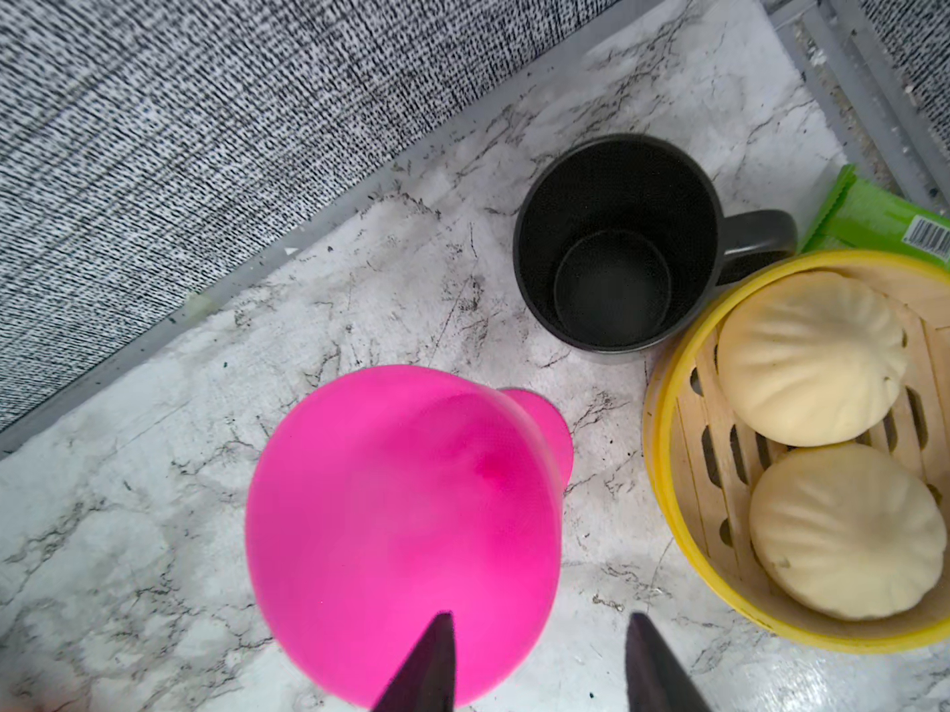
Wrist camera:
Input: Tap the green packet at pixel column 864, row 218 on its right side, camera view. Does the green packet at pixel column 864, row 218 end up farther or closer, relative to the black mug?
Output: closer
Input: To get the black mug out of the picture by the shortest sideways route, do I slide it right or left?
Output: right
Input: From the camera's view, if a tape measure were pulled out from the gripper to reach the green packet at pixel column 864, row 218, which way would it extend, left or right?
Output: right
